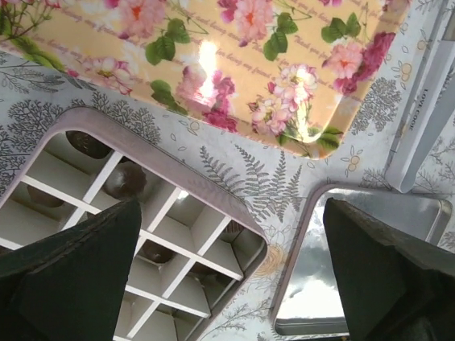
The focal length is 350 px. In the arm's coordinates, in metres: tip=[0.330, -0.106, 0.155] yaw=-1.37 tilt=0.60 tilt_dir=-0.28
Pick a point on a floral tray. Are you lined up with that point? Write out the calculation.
Floral tray: at (251, 47)
Spot straight below the gripper: (181, 129)
Offset right in the image ≈ 0.056 m
Offset up in the image ≈ 0.062 m
Image right, in the arm's axes = (cos(yaw), sin(yaw)) = (cos(-1.37), sin(-1.37)) = (0.199, -0.980)
Image up, in the arm's axes = (-sin(yaw), cos(yaw)) = (0.980, 0.199)
Move = offset right × image right + offset up × image up = 0.056 × (0.199, -0.980) + 0.062 × (0.980, 0.199) = (0.072, -0.043) m
Target = tip + move = (0.330, -0.106) + (0.072, -0.043) = (0.402, -0.149) m
Distance to move = √(0.072² + (-0.043)²) = 0.084 m
Lined up (within 0.02 m)? 0.084 ≥ 0.02, so no
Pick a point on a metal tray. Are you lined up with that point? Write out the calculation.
Metal tray: at (308, 307)
Spot straight below the gripper: (181, 129)
Offset right in the image ≈ 0.134 m
Offset up in the image ≈ -0.221 m
Image right, in the arm's axes = (cos(yaw), sin(yaw)) = (cos(-1.37), sin(-1.37)) = (0.199, -0.980)
Image up, in the arm's axes = (-sin(yaw), cos(yaw)) = (0.980, 0.199)
Move = offset right × image right + offset up × image up = 0.134 × (0.199, -0.980) + (-0.221) × (0.980, 0.199) = (-0.190, -0.175) m
Target = tip + move = (0.330, -0.106) + (-0.190, -0.175) = (0.140, -0.281) m
Distance to move = √((-0.190)² + (-0.175)²) = 0.258 m
Lined up (within 0.02 m)? 0.258 ≥ 0.02, so no
